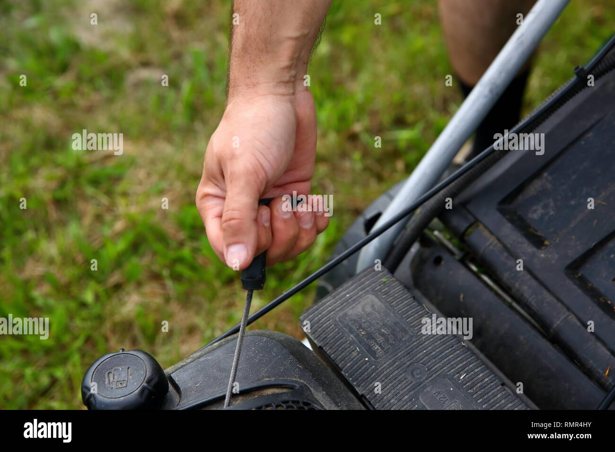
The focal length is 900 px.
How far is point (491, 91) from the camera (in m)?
0.75
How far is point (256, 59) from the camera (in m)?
0.68
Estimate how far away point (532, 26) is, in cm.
74.7
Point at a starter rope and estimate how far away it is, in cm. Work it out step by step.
Pixel: (239, 347)
Edges: (226, 407), (251, 290)
Apparent size = sqrt((251 - 226)^2 + (407 - 290)^2) = 120 px
Actual size: about 8.2 cm
Distance from the camera = focal length * actual size / apparent size = 900 * 8.2 / 120 = 61.5 cm
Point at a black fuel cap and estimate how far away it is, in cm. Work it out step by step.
Pixel: (124, 382)
Edges: (81, 386), (168, 380)
Apparent size = sqrt((168 - 81)^2 + (386 - 380)^2) = 87 px
Actual size: about 5.7 cm
Distance from the camera = focal length * actual size / apparent size = 900 * 5.7 / 87 = 59.0 cm
